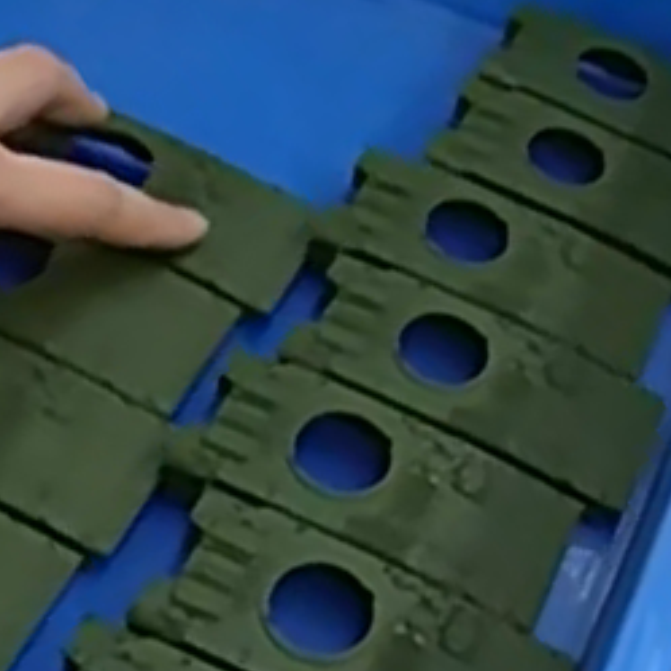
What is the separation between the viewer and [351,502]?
0.430 m

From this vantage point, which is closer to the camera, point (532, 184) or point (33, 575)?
point (33, 575)

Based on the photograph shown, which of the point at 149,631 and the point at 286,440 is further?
the point at 286,440

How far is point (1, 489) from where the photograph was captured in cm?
42.1

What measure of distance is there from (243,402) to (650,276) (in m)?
0.141

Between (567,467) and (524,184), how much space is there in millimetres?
106

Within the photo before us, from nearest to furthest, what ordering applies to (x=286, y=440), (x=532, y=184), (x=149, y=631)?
(x=149, y=631) < (x=286, y=440) < (x=532, y=184)

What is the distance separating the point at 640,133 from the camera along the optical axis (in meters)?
0.541

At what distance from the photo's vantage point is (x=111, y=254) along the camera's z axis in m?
0.479

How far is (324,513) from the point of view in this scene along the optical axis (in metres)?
0.427

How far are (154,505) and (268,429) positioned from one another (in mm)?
36

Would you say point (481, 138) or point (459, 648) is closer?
point (459, 648)

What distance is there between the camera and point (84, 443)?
17.25 inches

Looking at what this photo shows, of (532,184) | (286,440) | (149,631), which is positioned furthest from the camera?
(532,184)

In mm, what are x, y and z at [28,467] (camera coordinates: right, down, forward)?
(-78, 34, 428)

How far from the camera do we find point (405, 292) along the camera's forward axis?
1.571 feet

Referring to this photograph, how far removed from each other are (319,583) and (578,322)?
127 millimetres

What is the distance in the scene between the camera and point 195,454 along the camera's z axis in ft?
1.424

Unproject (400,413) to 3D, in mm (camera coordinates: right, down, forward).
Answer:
(18, 21, 451)

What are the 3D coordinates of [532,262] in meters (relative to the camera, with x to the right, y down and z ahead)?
(0.060, -0.022, 0.497)

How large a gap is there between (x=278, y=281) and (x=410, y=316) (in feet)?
0.135

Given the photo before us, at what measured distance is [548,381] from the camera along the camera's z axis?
0.466 m

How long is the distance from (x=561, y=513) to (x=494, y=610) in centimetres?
4.1
